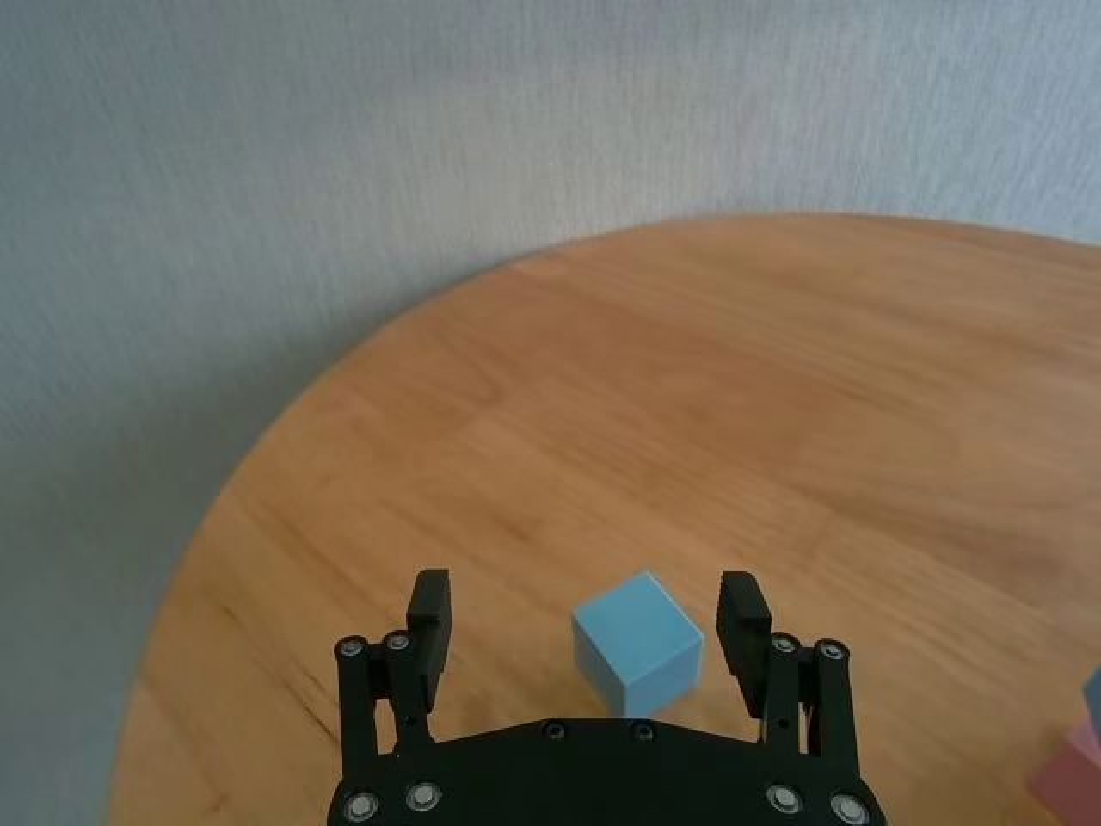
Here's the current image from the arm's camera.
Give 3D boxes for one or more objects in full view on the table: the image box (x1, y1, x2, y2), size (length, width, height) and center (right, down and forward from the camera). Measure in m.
- light blue cube: [573, 571, 704, 718], [0.033, 0.031, 0.031], [0.027, 0.079, 0.217] m

